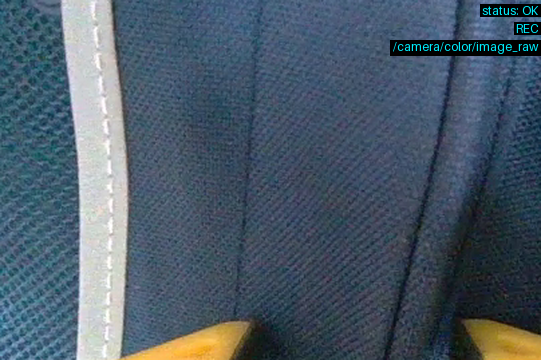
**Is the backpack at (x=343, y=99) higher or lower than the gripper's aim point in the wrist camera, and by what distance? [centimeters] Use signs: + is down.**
-4.3

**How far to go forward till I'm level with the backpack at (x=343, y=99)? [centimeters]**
0.9

